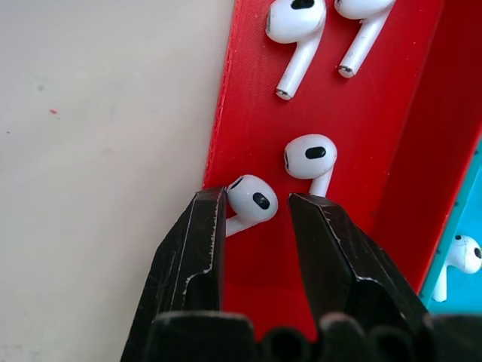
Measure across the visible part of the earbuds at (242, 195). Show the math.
True size ≈ 1.7 cm
Endpoints: (236, 179), (255, 225)
Size in pixels = √((255 − 236)² + (225 − 179)²) = 50 px
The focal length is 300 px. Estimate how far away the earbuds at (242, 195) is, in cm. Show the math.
Depth = focal length × true size / size in pixels = 300 × 1.7 / 50 = 10.2 cm
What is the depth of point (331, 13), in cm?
9.8
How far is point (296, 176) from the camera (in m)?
0.102
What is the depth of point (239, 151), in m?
0.106
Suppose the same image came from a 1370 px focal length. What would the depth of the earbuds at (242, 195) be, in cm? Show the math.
Depth = focal length × true size / size in pixels = 1370 × 1.7 / 50 = 46.6 cm
